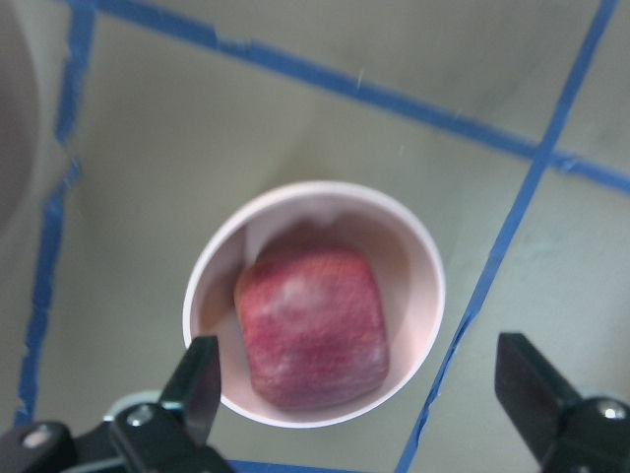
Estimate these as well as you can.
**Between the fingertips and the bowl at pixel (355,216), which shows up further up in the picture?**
the bowl at pixel (355,216)

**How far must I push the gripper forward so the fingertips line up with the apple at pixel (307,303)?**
approx. 35 millimetres

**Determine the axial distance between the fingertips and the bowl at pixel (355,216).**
approx. 86 millimetres

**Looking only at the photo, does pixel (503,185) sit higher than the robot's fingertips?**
yes

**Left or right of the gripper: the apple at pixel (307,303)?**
left

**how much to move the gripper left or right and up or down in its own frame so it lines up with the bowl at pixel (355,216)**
3 millimetres right, then 31 millimetres up

